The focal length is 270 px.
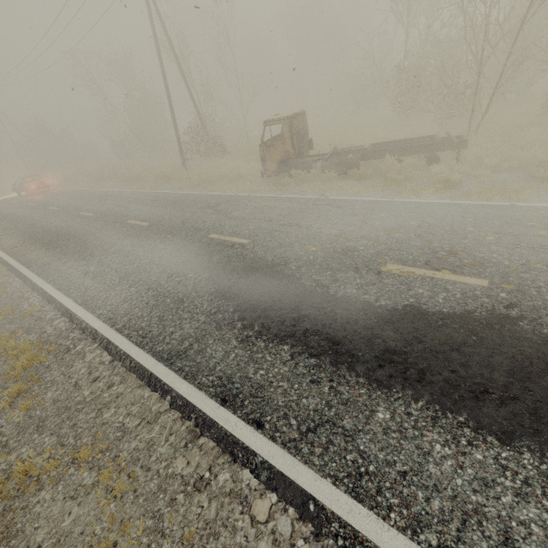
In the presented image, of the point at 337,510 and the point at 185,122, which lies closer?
the point at 337,510

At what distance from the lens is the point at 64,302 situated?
6520 mm

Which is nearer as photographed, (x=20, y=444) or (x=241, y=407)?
(x=241, y=407)

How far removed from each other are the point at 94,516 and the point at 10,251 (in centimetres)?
1227

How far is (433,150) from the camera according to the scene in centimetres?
1041

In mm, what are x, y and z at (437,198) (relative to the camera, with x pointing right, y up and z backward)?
(4624, 2137, -7727)

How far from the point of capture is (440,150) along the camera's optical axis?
33.9 ft

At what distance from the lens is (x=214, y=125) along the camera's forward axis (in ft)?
77.4

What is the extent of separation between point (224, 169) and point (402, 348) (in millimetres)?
13963

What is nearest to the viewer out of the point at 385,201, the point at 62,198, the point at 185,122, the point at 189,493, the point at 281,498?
the point at 281,498

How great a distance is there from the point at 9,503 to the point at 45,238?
11.1 meters

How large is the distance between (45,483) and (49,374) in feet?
6.88

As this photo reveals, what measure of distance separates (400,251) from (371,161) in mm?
7945

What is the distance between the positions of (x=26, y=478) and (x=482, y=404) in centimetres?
529

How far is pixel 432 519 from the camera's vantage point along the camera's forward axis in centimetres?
222

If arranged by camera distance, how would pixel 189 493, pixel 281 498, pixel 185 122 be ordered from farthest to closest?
1. pixel 185 122
2. pixel 189 493
3. pixel 281 498

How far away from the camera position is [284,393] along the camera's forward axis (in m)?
3.38

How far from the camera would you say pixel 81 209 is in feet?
47.5

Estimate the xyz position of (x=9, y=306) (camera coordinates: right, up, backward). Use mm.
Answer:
(-7008, -852, -7270)

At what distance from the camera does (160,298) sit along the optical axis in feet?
18.8

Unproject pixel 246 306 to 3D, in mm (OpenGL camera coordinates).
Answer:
(-499, -576, -4914)

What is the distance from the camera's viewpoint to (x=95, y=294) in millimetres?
6504
